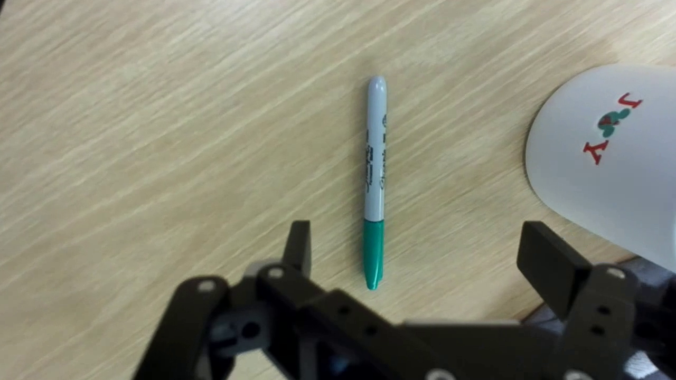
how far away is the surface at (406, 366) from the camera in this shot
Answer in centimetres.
7.2 centimetres
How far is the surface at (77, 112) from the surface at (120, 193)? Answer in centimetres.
5.0 centimetres
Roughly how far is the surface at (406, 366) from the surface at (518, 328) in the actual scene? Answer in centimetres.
3.9 centimetres
